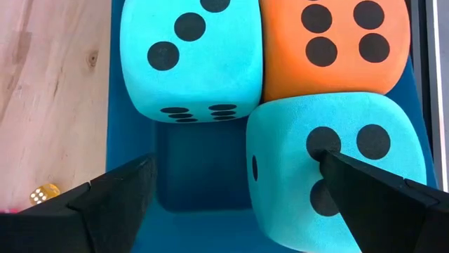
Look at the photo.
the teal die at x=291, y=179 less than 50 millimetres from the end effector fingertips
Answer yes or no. yes
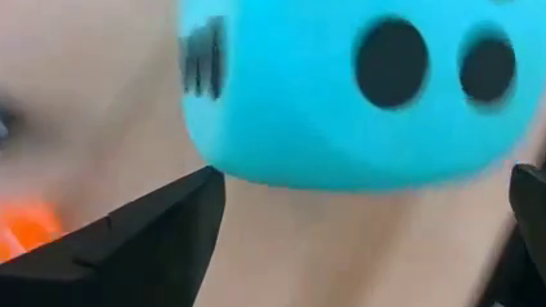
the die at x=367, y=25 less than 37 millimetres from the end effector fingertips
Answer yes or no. no
